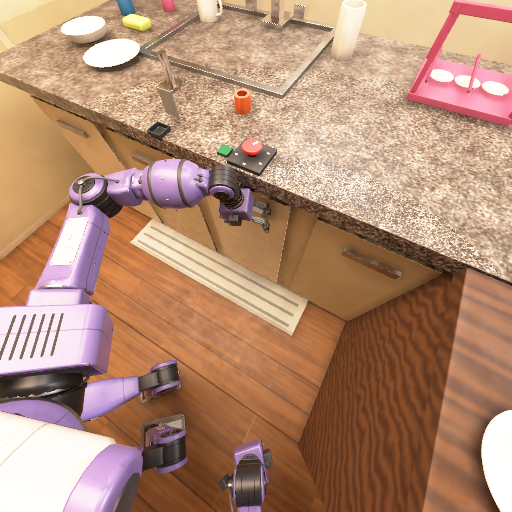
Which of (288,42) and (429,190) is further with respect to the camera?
(288,42)

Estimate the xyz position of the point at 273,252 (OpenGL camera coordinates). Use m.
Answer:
(0.081, 0.016, -1.031)

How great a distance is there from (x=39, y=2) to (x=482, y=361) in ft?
7.627

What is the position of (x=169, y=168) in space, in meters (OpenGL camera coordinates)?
(-0.205, 0.207, -0.527)

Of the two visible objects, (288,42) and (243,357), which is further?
(243,357)

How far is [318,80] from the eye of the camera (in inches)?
31.68

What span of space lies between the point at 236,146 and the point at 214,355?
41.92 inches

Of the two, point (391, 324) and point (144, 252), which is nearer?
point (391, 324)

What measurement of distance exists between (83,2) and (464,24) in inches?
91.29

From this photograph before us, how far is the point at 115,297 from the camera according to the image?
139.6 centimetres

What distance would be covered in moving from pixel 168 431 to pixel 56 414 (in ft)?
1.903

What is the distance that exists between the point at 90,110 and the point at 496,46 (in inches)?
90.65

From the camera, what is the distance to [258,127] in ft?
2.286

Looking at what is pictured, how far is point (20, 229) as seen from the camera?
1.543 m

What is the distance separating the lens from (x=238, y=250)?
1.239 metres

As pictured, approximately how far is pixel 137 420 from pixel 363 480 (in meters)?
1.080

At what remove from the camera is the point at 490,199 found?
55.7 centimetres

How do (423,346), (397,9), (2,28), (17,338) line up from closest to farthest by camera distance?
(17,338), (423,346), (2,28), (397,9)

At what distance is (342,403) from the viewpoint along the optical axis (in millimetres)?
810

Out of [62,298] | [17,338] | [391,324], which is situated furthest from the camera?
[391,324]

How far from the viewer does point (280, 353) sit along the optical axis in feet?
4.055

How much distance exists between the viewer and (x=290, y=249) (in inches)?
37.83

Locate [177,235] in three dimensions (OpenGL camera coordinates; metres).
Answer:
(-0.551, 0.144, -1.565)
